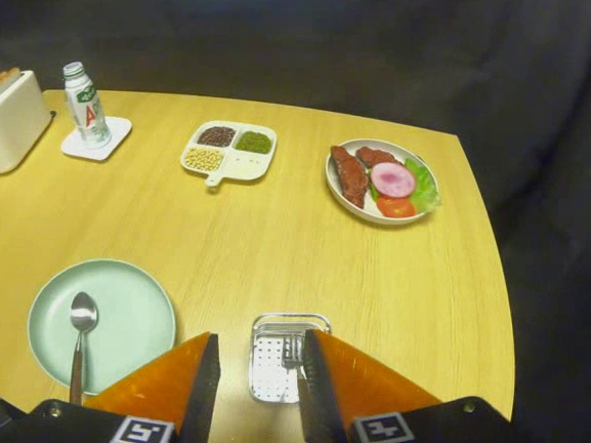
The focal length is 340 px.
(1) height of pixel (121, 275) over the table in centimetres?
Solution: 1.8 cm
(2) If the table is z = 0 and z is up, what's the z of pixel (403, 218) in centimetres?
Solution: 2.7 cm
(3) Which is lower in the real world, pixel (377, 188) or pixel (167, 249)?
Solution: pixel (167, 249)
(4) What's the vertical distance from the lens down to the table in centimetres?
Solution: 39.1 cm
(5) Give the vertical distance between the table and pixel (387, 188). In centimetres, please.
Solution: 2.9 cm
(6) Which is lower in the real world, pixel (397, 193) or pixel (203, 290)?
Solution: pixel (203, 290)
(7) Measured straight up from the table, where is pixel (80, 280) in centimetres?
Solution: 1.7 cm
